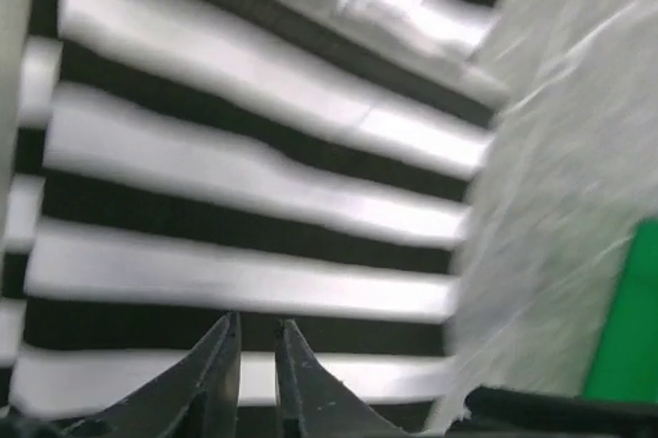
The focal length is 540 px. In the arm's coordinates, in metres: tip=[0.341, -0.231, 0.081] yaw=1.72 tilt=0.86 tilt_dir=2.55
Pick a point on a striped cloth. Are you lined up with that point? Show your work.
Striped cloth: pixel (235, 145)
Where the gripper would land if lowered straight down: (150, 272)
Error right in the image ≈ 0.035 m
Error up in the image ≈ 0.045 m
Image right, in the arm's axes = (cos(yaw), sin(yaw)) = (cos(1.72), sin(1.72)) = (-0.149, 0.989)
Image up, in the arm's axes = (-sin(yaw), cos(yaw)) = (-0.989, -0.149)
Move = error right * image right + error up * image up = 0.035 * (-0.149, 0.989) + 0.045 * (-0.989, -0.149) = (-0.050, 0.028) m
Goal = tip + move = (0.341, -0.231) + (-0.050, 0.028) = (0.291, -0.203) m
Length of the move = sqrt((-0.050)^2 + 0.028^2) = 0.057 m
Lined up (within 0.02 m)? 0.057 >= 0.02, so no
